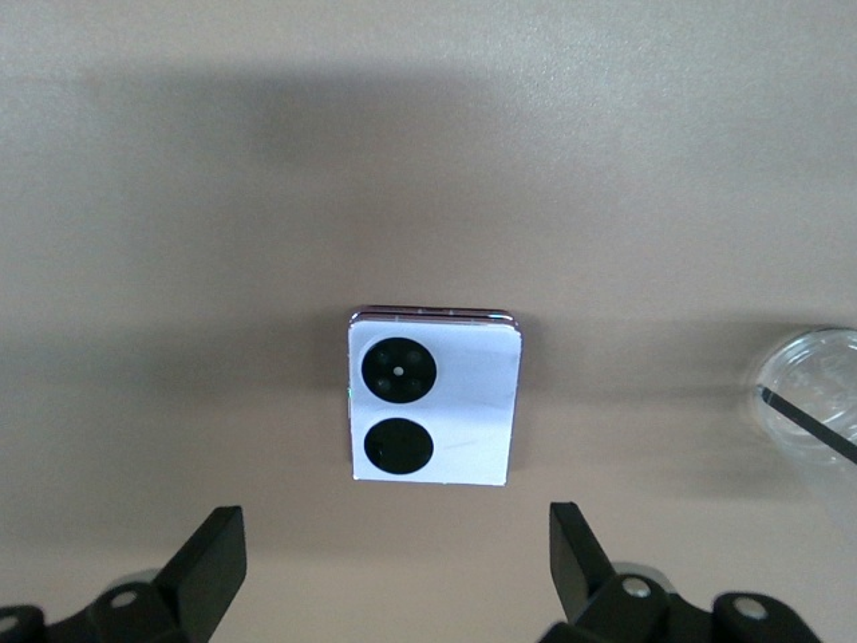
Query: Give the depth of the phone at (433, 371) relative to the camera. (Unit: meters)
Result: 0.228 m
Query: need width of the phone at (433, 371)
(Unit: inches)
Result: 2.9 in
